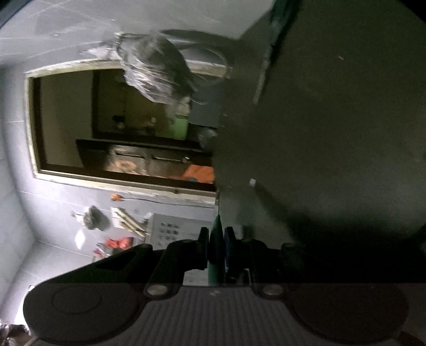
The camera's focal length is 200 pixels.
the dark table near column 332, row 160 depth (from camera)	12.1 cm.
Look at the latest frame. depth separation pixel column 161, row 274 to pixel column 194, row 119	124.7 cm.
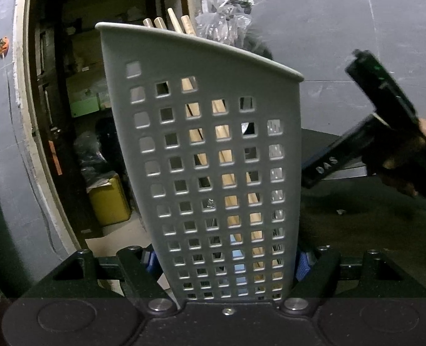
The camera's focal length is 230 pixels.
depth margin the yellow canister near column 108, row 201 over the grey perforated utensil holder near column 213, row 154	152.7 cm.
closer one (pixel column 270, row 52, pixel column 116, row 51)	Pixel column 116, row 51.
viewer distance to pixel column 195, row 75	7.0 cm.
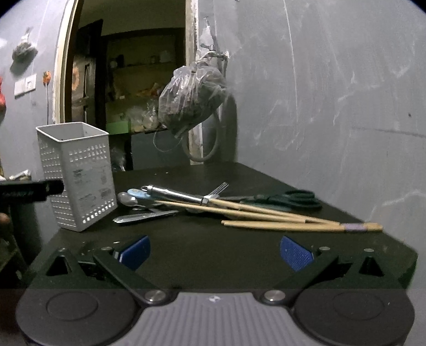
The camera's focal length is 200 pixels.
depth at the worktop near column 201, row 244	23.7 cm.
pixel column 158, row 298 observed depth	5.0 cm.
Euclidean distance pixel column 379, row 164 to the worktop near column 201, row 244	27.6 cm.
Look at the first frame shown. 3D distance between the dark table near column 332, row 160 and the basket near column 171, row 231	21.4 cm.
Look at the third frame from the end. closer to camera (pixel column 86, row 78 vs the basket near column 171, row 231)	The basket near column 171, row 231.
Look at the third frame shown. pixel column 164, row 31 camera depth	188.2 cm.
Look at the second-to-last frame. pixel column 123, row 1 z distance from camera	152.7 cm.
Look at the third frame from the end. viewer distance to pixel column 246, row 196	31.2 cm.
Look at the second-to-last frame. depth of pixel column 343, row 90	46.5 cm.
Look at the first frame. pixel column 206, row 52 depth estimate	72.0 cm.
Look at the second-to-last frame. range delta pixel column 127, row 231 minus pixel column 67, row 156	31.2 cm.
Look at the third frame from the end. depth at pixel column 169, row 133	223.9 cm.
